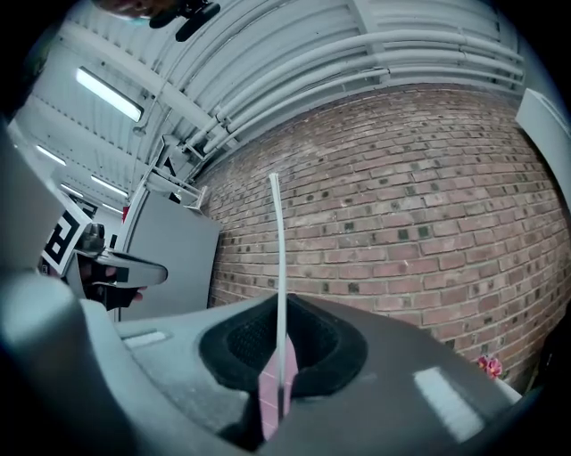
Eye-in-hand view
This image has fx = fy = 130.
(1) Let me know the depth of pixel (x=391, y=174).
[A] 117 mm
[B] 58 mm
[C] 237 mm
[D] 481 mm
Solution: D
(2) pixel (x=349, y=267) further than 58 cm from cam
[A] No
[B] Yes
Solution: A
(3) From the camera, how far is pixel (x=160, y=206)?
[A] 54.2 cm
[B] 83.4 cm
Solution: A
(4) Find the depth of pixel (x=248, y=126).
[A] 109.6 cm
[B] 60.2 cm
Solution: A
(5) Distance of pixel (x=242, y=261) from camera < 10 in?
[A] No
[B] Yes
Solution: A
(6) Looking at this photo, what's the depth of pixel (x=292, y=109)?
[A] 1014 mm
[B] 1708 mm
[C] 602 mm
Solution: A
